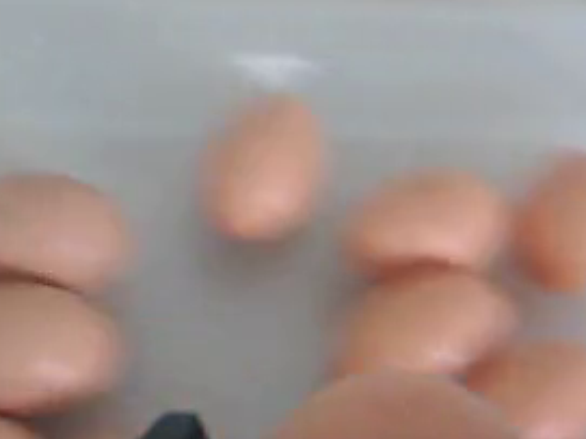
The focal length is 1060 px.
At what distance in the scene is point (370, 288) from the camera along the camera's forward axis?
1.267 ft

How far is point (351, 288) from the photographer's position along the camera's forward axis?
394mm

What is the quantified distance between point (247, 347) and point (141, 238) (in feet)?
0.204

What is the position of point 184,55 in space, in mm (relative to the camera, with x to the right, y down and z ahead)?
(-46, -71, 467)

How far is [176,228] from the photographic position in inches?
16.14

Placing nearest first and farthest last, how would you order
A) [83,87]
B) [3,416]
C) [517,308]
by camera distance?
[3,416] < [517,308] < [83,87]

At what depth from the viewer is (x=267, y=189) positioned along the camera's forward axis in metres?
0.404

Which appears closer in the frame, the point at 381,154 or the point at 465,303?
the point at 465,303

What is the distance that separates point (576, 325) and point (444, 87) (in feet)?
0.411

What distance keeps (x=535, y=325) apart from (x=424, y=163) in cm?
8.5

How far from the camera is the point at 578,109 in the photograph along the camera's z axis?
44.7 centimetres

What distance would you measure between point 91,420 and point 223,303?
63mm

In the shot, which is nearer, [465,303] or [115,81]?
[465,303]

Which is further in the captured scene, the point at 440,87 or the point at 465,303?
the point at 440,87

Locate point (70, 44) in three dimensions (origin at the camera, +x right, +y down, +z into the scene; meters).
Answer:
(-0.094, -0.075, 0.471)

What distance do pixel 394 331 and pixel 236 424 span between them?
0.061 metres

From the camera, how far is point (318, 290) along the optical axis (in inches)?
15.48

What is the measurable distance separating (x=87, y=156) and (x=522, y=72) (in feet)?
0.620

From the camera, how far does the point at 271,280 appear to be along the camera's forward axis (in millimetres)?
396

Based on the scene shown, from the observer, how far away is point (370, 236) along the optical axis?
1.197 feet

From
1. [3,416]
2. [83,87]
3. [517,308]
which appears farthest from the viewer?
[83,87]

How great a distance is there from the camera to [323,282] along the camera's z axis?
15.59 inches

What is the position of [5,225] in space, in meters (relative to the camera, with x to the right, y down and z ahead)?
(-0.092, 0.002, 0.358)
